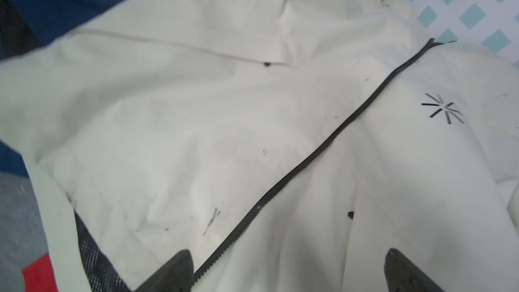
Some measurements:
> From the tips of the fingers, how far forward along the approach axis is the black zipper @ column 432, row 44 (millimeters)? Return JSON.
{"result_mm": 306}
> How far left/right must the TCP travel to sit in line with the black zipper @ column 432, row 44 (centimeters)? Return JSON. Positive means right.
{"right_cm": 22.5}
